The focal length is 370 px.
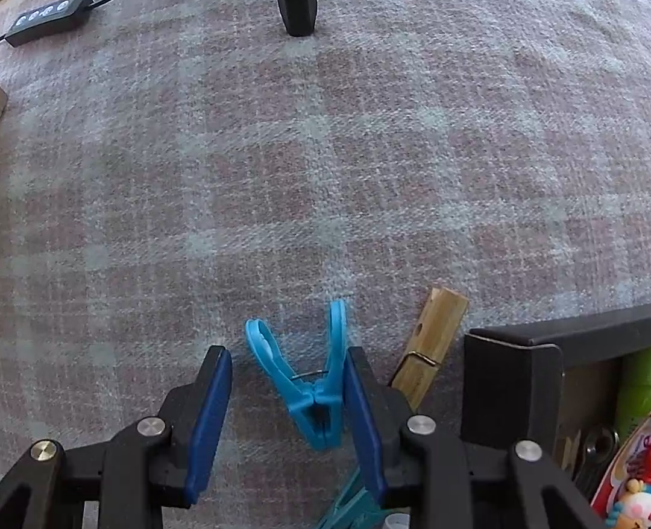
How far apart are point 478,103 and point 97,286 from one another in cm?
17.4

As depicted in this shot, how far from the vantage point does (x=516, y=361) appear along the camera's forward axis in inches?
3.42

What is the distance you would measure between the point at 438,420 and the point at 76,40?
24.9cm

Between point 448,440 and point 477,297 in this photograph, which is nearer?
point 448,440

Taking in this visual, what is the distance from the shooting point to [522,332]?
96 mm

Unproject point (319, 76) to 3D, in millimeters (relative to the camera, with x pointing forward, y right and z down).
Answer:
(136, -1, -75)

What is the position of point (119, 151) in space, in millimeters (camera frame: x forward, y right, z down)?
(132, -85, -47)

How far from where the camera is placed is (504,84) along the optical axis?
0.137 meters

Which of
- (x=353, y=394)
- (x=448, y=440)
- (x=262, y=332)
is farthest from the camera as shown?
(x=262, y=332)

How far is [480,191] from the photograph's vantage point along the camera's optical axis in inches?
5.21

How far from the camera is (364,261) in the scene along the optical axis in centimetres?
12.9

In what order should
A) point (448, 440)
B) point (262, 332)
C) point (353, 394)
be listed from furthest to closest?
point (262, 332) → point (353, 394) → point (448, 440)

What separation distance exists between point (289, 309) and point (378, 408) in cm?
5.2

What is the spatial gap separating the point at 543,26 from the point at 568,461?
0.204m

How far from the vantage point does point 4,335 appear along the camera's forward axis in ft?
0.408

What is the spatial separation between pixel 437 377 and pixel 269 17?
6.49 inches

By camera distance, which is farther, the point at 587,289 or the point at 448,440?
the point at 587,289

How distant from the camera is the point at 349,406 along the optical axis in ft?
0.345

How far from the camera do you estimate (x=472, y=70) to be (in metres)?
0.137

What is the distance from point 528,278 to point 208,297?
0.122 m

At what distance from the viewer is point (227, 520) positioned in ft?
0.393

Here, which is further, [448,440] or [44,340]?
[44,340]

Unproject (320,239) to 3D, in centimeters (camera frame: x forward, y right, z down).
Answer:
(13.0, -0.2, -0.9)
